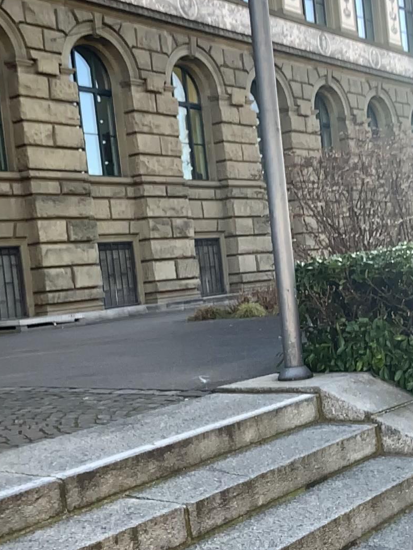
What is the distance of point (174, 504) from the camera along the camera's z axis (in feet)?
10.2

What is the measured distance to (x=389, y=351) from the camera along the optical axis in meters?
4.73

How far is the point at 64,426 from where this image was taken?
13.4 ft

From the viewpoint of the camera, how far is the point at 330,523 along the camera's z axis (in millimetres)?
3186

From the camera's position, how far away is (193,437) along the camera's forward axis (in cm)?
365

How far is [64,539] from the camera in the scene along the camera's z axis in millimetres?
2730

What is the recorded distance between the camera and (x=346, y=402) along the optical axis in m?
4.36
